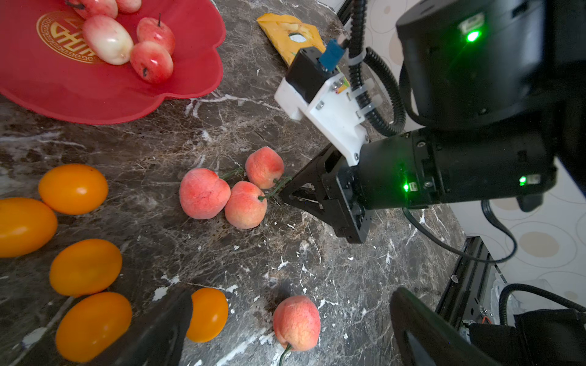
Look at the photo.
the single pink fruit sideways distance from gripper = 0.005 m to the right.
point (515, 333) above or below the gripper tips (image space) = Below.
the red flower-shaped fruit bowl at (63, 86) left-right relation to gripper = Left.
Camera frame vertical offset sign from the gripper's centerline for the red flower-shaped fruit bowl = Up.
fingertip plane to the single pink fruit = 0.039 m.
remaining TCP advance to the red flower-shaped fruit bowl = 0.130 m.
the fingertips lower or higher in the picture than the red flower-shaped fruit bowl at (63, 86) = Lower.
